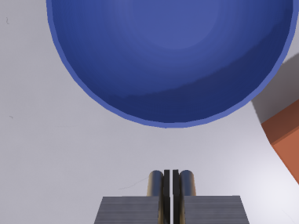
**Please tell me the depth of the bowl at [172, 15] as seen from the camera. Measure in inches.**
Looks like 11.6 in.

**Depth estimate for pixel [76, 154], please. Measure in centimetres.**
Looks like 32.5 cm.

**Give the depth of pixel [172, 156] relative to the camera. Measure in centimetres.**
It's 31.8 cm away.

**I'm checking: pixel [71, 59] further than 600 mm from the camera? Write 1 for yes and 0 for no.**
0

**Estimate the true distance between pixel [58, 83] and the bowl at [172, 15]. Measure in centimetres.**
About 8.5 cm.

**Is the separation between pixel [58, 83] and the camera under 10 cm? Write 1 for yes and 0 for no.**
0

